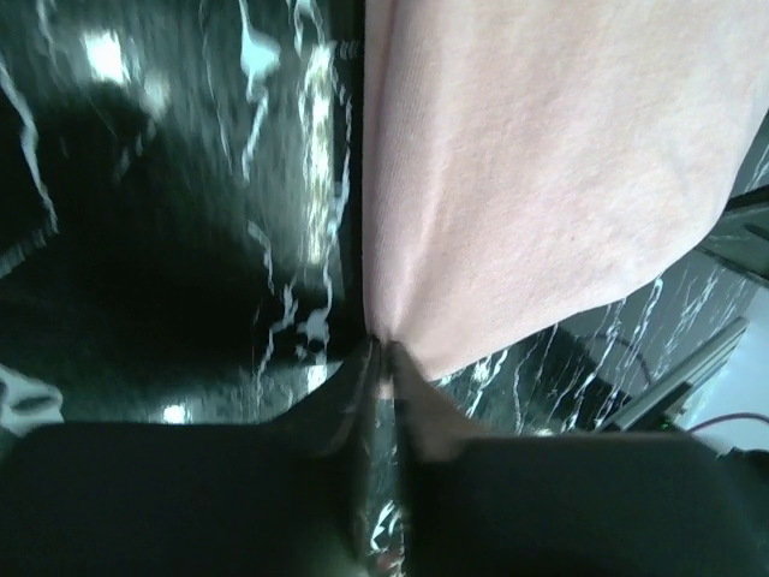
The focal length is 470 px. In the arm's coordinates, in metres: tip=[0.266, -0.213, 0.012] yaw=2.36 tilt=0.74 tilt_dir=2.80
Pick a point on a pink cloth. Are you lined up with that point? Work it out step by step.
Pink cloth: pixel (556, 144)
Spot straight below the gripper: (380, 353)
Error right in the picture: about 0.073 m
Error up in the picture: about 0.054 m
Picture right, in the arm's axes = (cos(yaw), sin(yaw)) = (cos(2.36), sin(2.36)) = (-0.710, 0.704)
Picture up, in the arm's axes = (-sin(yaw), cos(yaw)) = (-0.704, -0.710)
Move = error right * picture right + error up * picture up = 0.073 * (-0.710, 0.704) + 0.054 * (-0.704, -0.710) = (-0.090, 0.013) m
Goal = tip + move = (0.266, -0.213) + (-0.090, 0.013) = (0.176, -0.200) m
Length of the move = sqrt((-0.090)^2 + 0.013^2) = 0.091 m
Lined up (within 0.02 m)? 0.091 >= 0.02, so no
